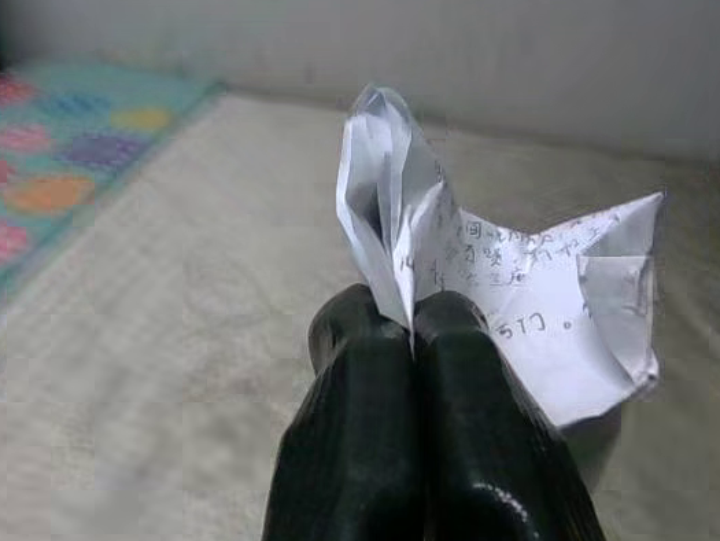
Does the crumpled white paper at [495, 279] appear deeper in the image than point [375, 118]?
Yes.

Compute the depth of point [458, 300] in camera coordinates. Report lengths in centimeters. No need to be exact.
9 centimeters.

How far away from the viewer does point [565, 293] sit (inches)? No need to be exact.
5 inches.

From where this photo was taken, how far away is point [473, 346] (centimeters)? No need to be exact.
7 centimeters.

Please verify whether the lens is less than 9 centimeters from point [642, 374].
No.

